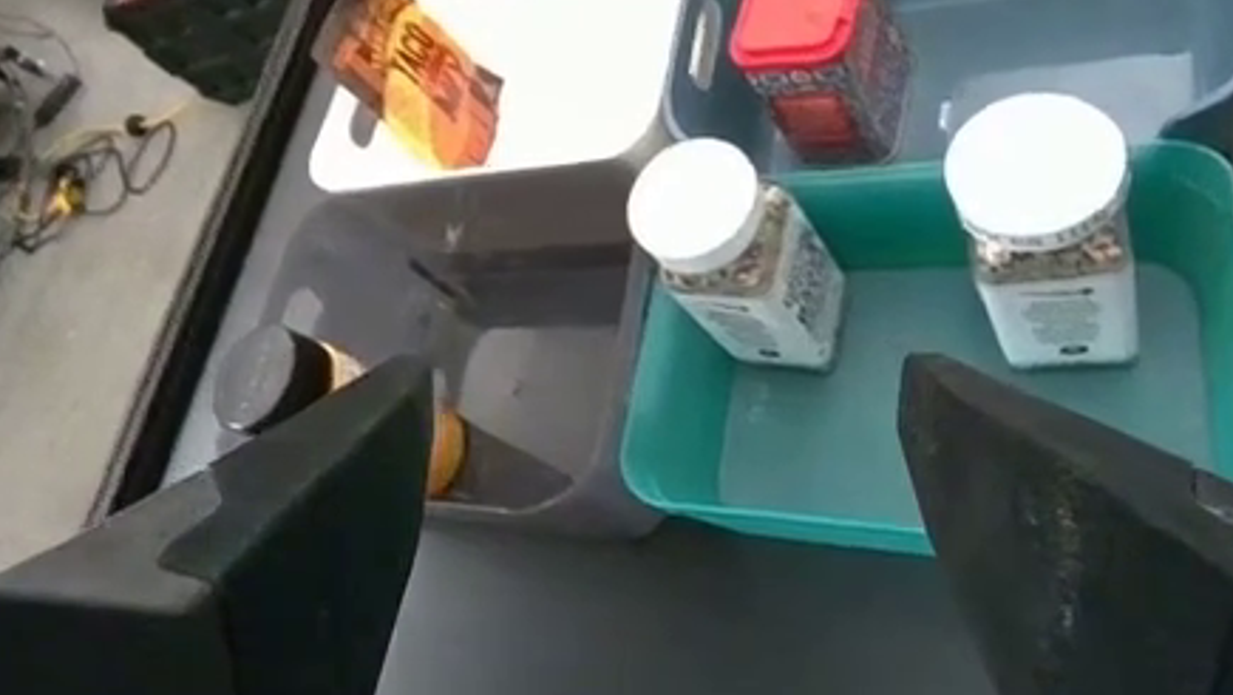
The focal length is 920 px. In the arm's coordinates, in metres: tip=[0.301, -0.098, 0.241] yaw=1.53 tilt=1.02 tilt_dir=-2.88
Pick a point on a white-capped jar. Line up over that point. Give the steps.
White-capped jar: at (1036, 163)
Spot straight below the gripper: (956, 687)
Gap right in the image ≈ 0.060 m
Gap up in the image ≈ 0.113 m
Image right, in the arm's axes = (cos(yaw), sin(yaw)) = (cos(1.53), sin(1.53)) = (0.041, 0.999)
Image up, in the arm's axes = (-sin(yaw), cos(yaw)) = (-0.999, 0.041)
Move = gap right · image right + gap up · image up = 0.060 · (0.041, 0.999) + 0.113 · (-0.999, 0.041) = (-0.110, 0.065) m
New position = tip + move = (0.301, -0.098) + (-0.110, 0.065) = (0.191, -0.033) m
Distance to move = √((-0.110)² + 0.065²) = 0.128 m
Lined up before moving (within 0.02 m)? 0.128 ≥ 0.02, so no
